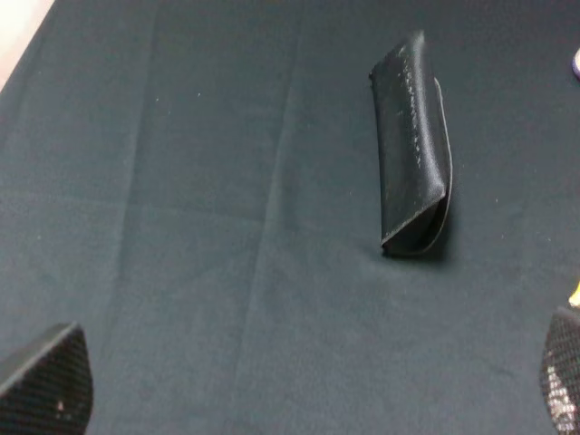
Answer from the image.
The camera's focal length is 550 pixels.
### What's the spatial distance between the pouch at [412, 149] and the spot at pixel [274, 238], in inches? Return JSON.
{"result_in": 4.8}

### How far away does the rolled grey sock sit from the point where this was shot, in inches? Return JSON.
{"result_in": null}

